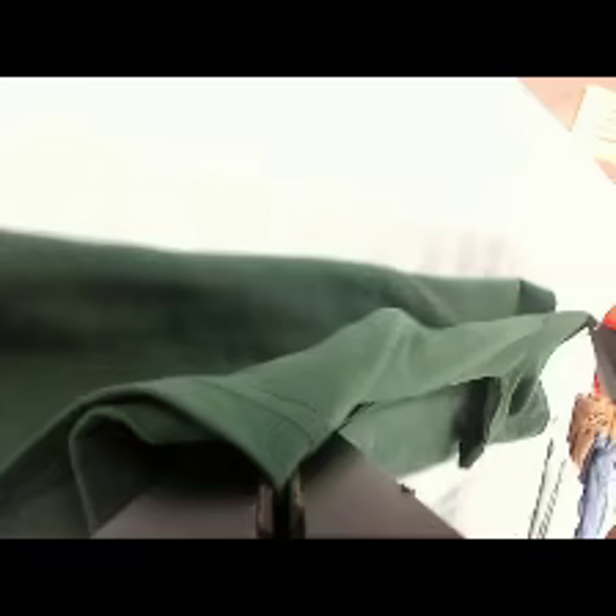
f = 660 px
| camera range to the point at column 23, row 155 | 20.1 cm |
| the point at column 23, row 342 observed depth | 21.1 cm |
| the point at column 600, row 309 z distance from camera | 114.9 cm |
